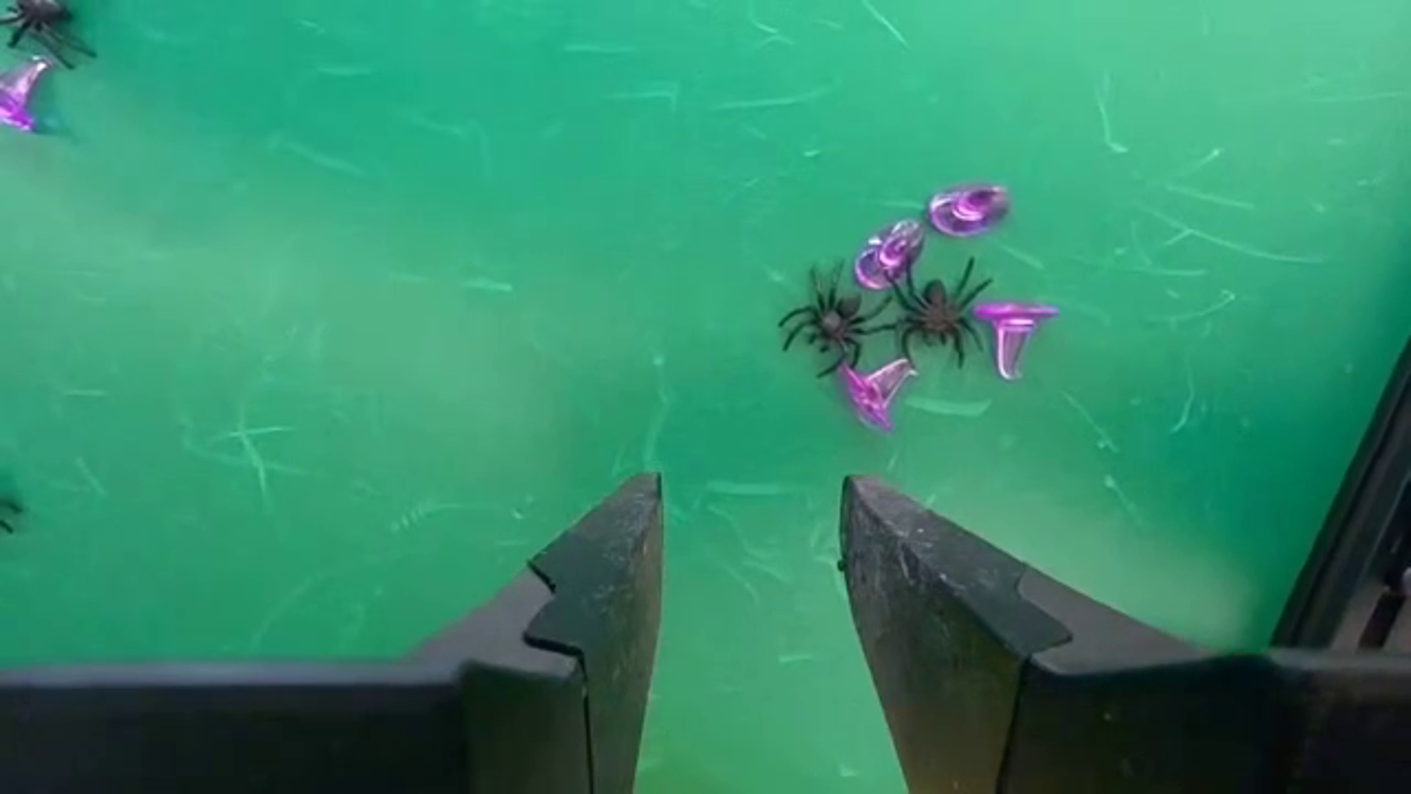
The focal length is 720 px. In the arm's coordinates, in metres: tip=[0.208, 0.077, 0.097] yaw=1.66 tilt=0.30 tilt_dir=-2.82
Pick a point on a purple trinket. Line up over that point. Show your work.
Purple trinket: at (1017, 318)
Going straight down, the gripper lands at: (761, 432)
Gap right in the image ≈ 0.075 m
Gap up in the image ≈ 0.034 m
Image right, in the arm's axes = (cos(yaw), sin(yaw)) = (cos(1.66), sin(1.66)) = (-0.089, 0.996)
Image up, in the arm's axes = (-sin(yaw), cos(yaw)) = (-0.996, -0.089)
Move = gap right * image right + gap up * image up = 0.075 * (-0.089, 0.996) + 0.034 * (-0.996, -0.089) = (-0.041, 0.072) m
New position = tip + move = (0.208, 0.077) + (-0.041, 0.072) = (0.167, 0.149) m
Length of the move = sqrt((-0.041)^2 + 0.072^2) = 0.083 m
Already lined up (within 0.02 m)? 0.083 >= 0.02, so no
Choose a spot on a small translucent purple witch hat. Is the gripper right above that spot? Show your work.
Small translucent purple witch hat: at (966, 208)
Going straight down, the gripper lands at: (761, 432)
Gap right in the image ≈ 0.060 m
Gap up in the image ≈ 0.068 m
Image right, in the arm's axes = (cos(yaw), sin(yaw)) = (cos(1.66), sin(1.66)) = (-0.089, 0.996)
Image up, in the arm's axes = (-sin(yaw), cos(yaw)) = (-0.996, -0.089)
Move = gap right * image right + gap up * image up = 0.060 * (-0.089, 0.996) + 0.068 * (-0.996, -0.089) = (-0.073, 0.054) m
New position = tip + move = (0.208, 0.077) + (-0.073, 0.054) = (0.135, 0.131) m
Length of the move = sqrt((-0.073)^2 + 0.054^2) = 0.091 m
Lined up (within 0.02 m)? 0.091 >= 0.02, so no
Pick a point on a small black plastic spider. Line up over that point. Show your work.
Small black plastic spider: at (834, 320)
Going straight down, the gripper lands at: (761, 432)
Gap right in the image ≈ 0.022 m
Gap up in the image ≈ 0.034 m
Image right, in the arm's axes = (cos(yaw), sin(yaw)) = (cos(1.66), sin(1.66)) = (-0.089, 0.996)
Image up, in the arm's axes = (-sin(yaw), cos(yaw)) = (-0.996, -0.089)
Move = gap right * image right + gap up * image up = 0.022 * (-0.089, 0.996) + 0.034 * (-0.996, -0.089) = (-0.036, 0.019) m
New position = tip + move = (0.208, 0.077) + (-0.036, 0.019) = (0.172, 0.096) m
Length of the move = sqrt((-0.036)^2 + 0.019^2) = 0.041 m
Already lined up (within 0.02 m)? 0.041 >= 0.02, so no
